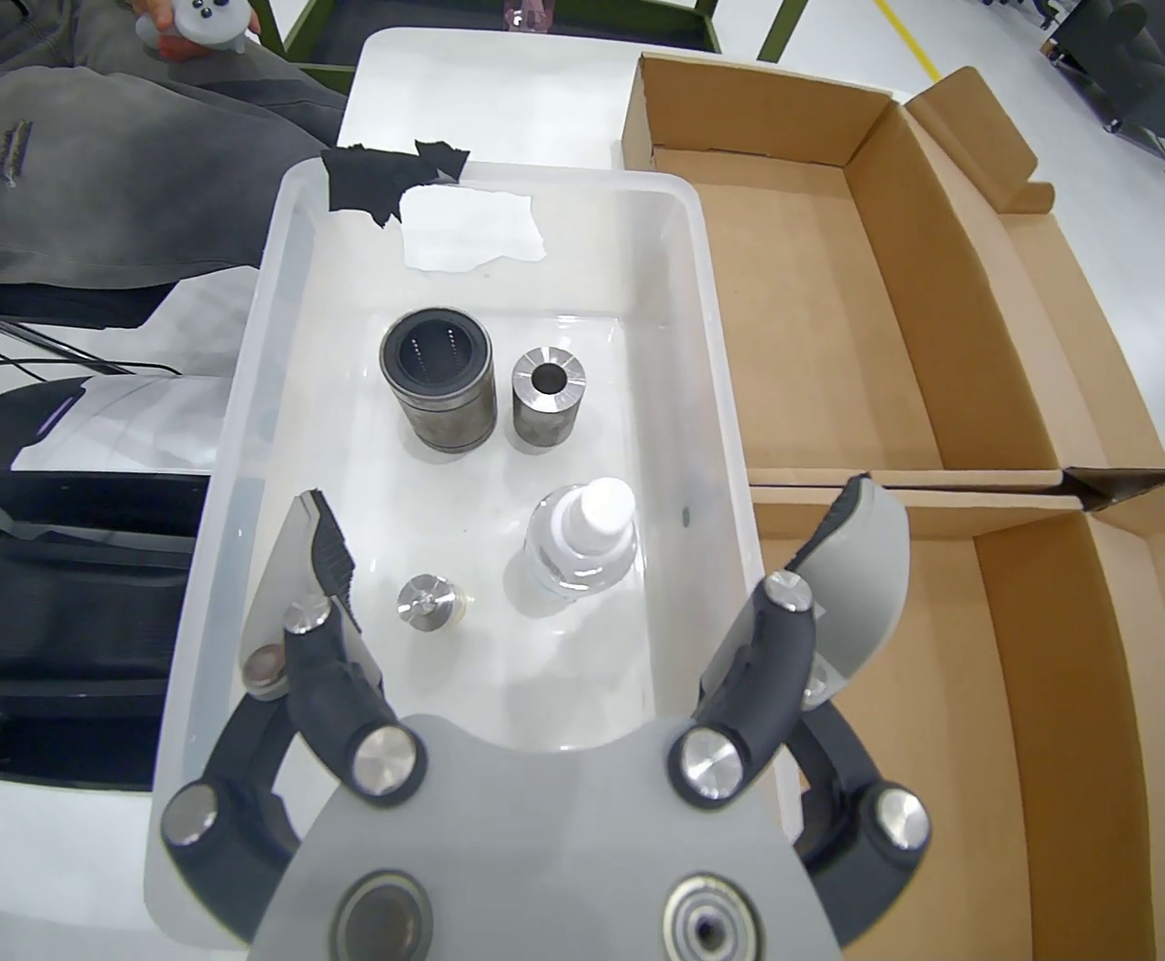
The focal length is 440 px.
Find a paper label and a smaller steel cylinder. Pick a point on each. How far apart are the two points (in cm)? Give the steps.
Paper label: at (469, 227), depth ≈ 23.2 cm
Smaller steel cylinder: at (546, 400), depth ≈ 22.2 cm
Gap in the image plane ≈ 10.4 cm
Depth gap = 23.2 − 22.2 = 1.0 cm
Distance = √(gap in the image plane² + depth gap²) = √(10.4² + 1.0²) = 10.4 cm
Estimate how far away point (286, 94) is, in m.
0.401
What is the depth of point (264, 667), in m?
0.080
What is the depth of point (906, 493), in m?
0.204
